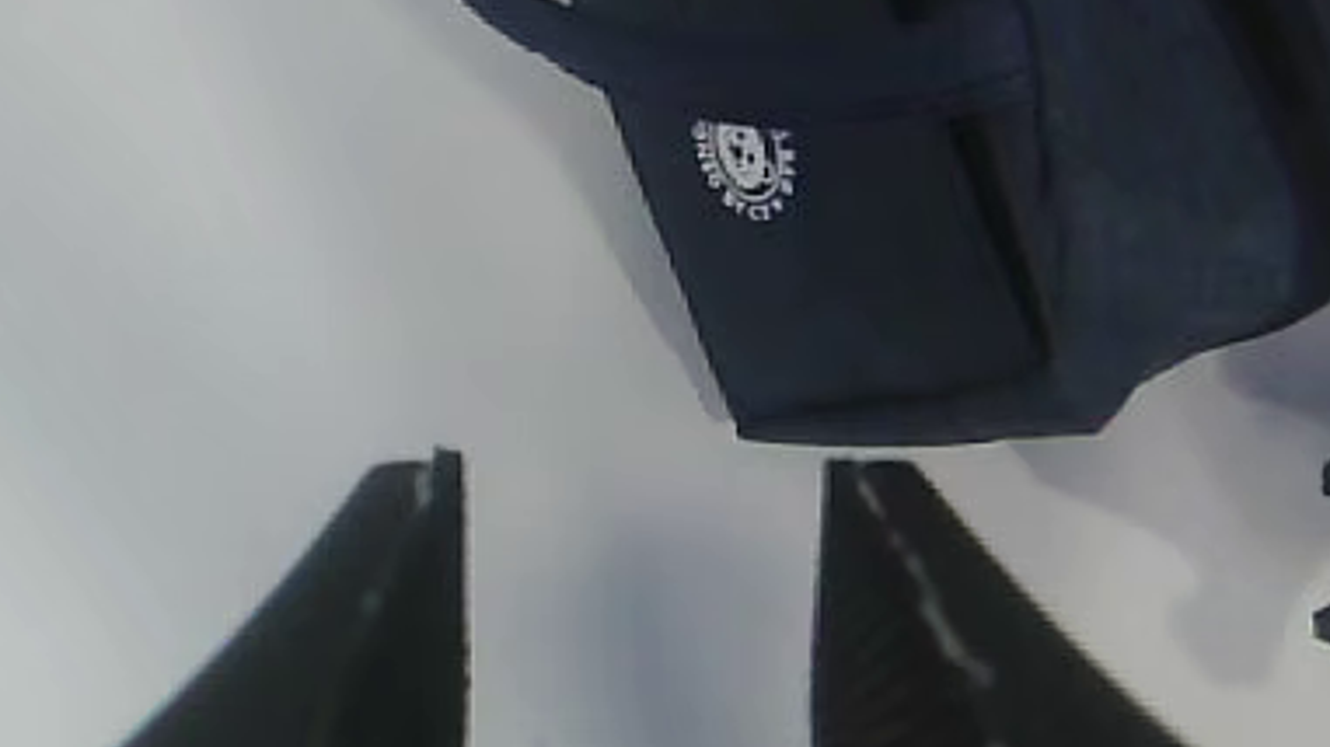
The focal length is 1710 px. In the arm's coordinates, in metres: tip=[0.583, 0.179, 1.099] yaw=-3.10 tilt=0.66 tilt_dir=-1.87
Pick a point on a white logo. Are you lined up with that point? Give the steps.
White logo: at (748, 165)
Spot straight below the gripper: (297, 595)
Gap right in the picture ≈ 0.075 m
Gap up in the picture ≈ 0.084 m
Picture right, in the arm's axes = (cos(yaw), sin(yaw)) = (cos(-3.10), sin(-3.10)) = (-0.999, -0.042)
Picture up, in the arm's axes = (-sin(yaw), cos(yaw)) = (0.042, -0.999)
Move = gap right * picture right + gap up * picture up = 0.075 * (-0.999, -0.042) + 0.084 * (0.042, -0.999) = (-0.071, -0.087) m
New position = tip + move = (0.583, 0.179) + (-0.071, -0.087) = (0.512, 0.092) m
Distance to move = sqrt((-0.071)^2 + (-0.087)^2) = 0.112 m
Lined up (within 0.02 m)? 0.112 >= 0.02, so no
